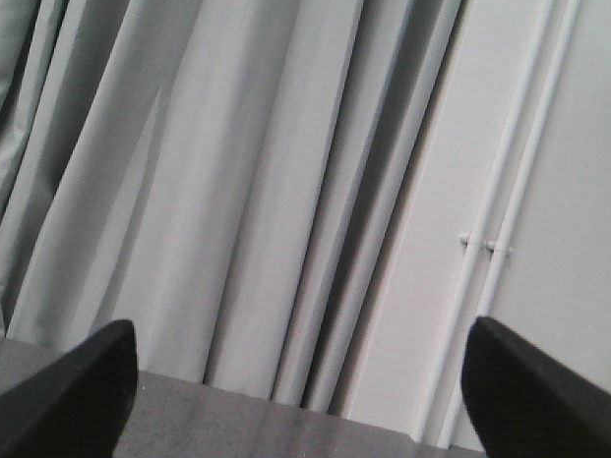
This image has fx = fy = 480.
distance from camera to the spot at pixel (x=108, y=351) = 3.8 inches
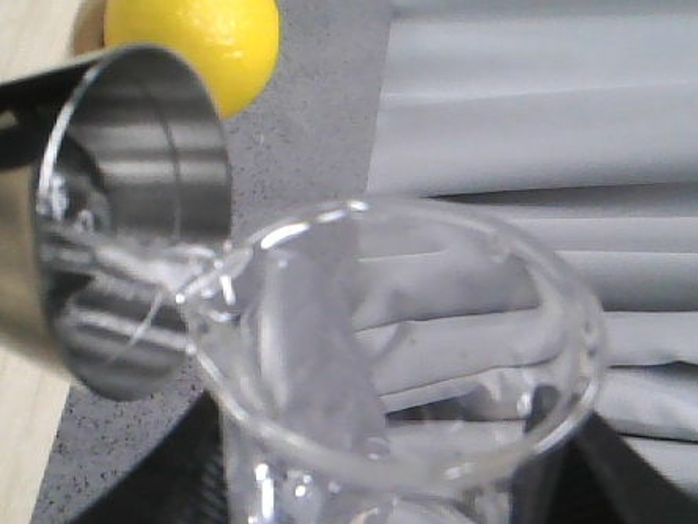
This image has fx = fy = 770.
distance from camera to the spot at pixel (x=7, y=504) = 10.9 inches
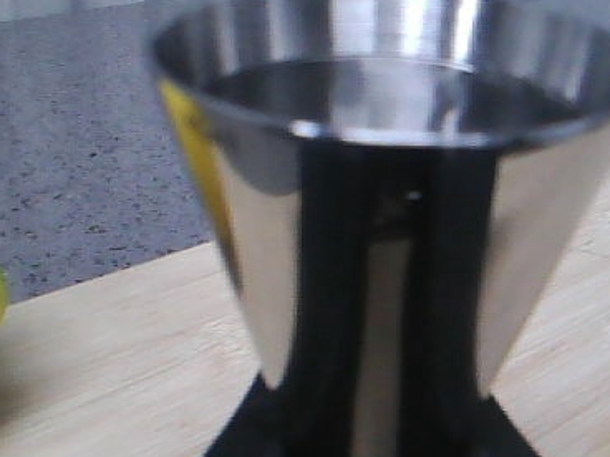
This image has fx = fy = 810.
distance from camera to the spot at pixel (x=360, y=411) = 3.0 inches
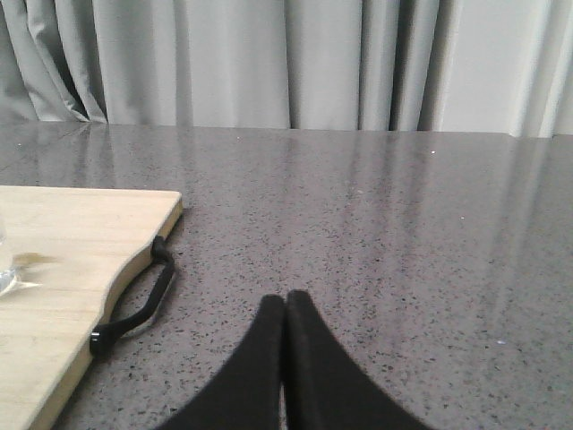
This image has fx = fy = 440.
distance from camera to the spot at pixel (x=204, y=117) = 28.6 inches
